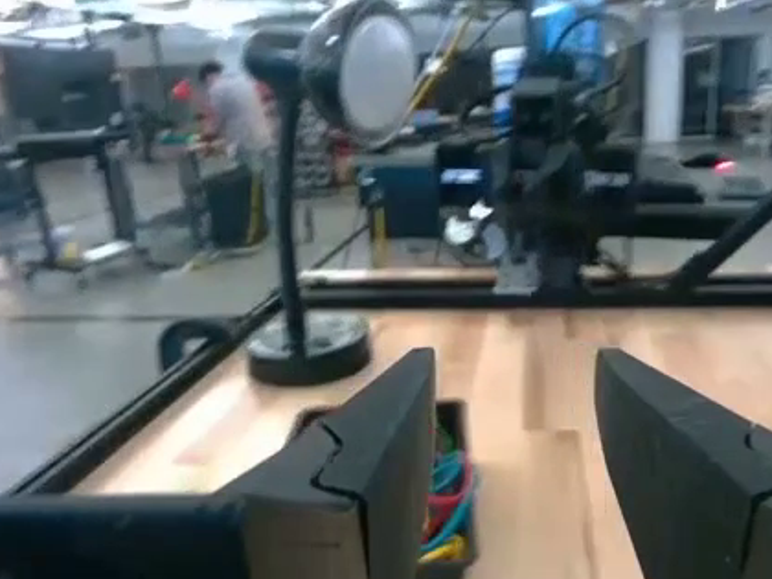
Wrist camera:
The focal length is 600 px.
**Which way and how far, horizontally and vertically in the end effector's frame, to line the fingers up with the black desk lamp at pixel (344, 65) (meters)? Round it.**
Shift 0.11 meters left and 0.05 meters up.

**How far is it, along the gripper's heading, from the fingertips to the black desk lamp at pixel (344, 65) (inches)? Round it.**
16 inches in the pointing direction.

